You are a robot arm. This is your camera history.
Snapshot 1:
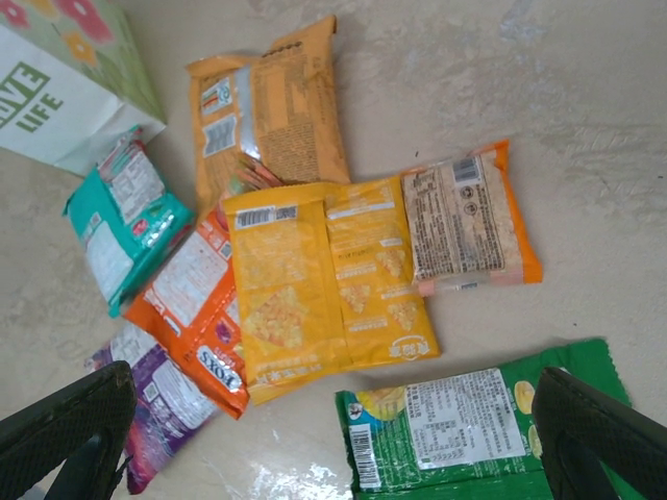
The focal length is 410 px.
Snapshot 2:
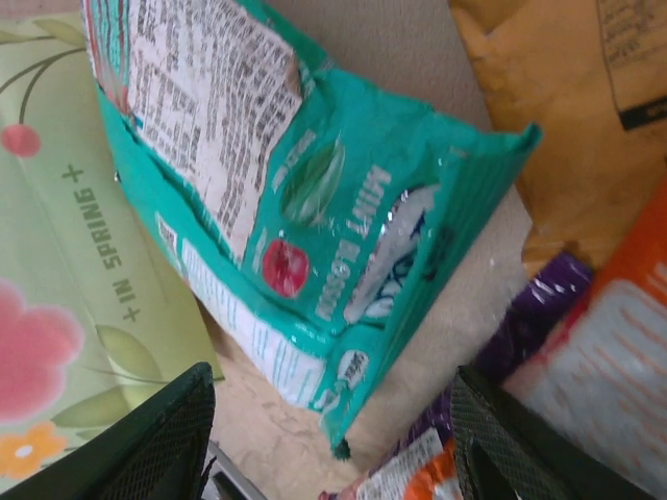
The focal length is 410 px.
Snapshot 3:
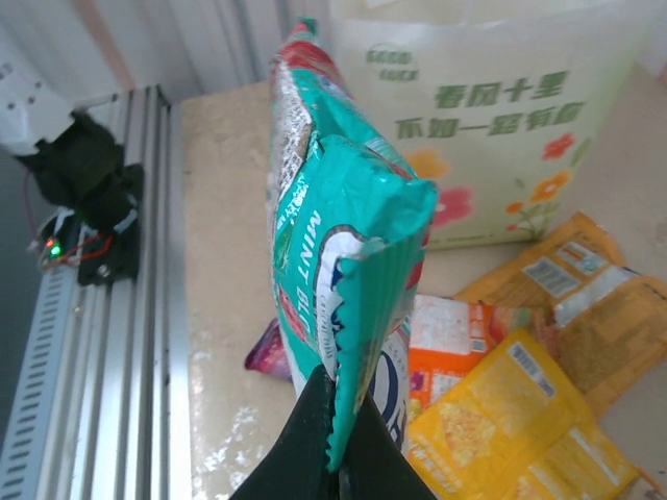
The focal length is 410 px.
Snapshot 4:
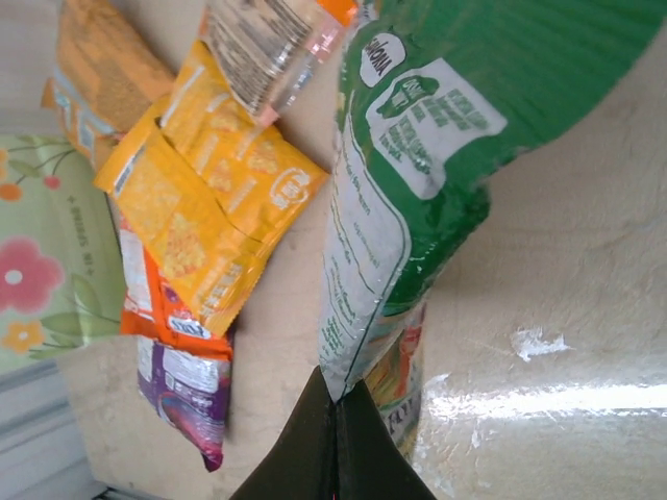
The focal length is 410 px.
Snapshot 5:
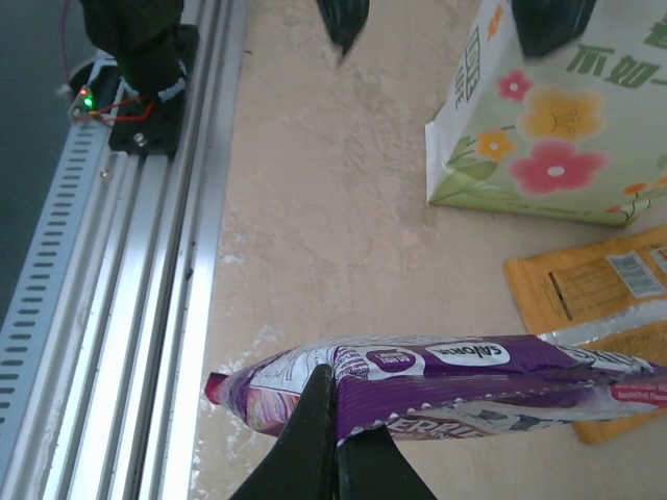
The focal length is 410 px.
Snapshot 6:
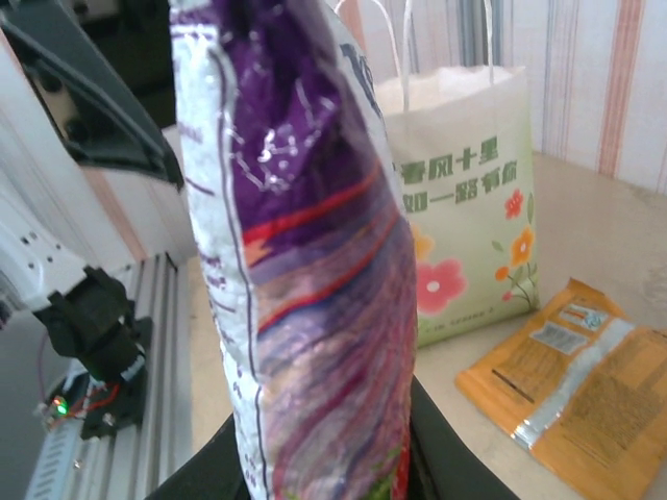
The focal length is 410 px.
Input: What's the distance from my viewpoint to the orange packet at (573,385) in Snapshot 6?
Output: 0.350 m.
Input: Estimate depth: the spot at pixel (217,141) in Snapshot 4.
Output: 0.238 m.
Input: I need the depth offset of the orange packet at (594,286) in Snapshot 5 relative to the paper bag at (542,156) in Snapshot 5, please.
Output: 0.047 m.
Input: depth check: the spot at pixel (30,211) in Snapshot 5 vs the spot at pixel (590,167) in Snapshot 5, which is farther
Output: The spot at pixel (30,211) in Snapshot 5.
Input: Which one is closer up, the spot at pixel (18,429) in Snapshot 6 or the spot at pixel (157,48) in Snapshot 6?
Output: The spot at pixel (157,48) in Snapshot 6.
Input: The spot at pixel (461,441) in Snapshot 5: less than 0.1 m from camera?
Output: Nope.
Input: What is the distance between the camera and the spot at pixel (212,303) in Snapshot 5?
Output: 0.367 m.
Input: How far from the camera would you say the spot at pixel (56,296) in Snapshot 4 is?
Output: 0.368 m.
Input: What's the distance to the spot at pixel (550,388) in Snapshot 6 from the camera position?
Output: 0.362 m.
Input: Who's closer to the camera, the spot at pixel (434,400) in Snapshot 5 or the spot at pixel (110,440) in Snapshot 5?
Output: The spot at pixel (434,400) in Snapshot 5.
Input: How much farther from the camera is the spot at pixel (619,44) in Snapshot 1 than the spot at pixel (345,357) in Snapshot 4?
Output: 0.192 m.
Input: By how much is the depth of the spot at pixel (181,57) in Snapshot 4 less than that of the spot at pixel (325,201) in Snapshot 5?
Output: 0.125 m.
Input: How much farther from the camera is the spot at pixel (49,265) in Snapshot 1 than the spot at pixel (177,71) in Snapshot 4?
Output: 0.177 m.
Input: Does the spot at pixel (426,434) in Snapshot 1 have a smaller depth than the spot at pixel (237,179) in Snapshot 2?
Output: Nope.
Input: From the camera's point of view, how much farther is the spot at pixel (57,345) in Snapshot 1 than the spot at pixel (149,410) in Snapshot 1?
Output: 0.113 m.
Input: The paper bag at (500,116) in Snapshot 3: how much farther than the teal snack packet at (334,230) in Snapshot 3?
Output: 0.230 m.
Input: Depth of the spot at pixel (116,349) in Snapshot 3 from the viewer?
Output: 0.431 m.
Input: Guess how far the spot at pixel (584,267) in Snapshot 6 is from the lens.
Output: 0.504 m.
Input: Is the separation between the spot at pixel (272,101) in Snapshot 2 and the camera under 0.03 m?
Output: Nope.
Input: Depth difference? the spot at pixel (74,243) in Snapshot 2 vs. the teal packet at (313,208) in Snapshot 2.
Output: 0.108 m.
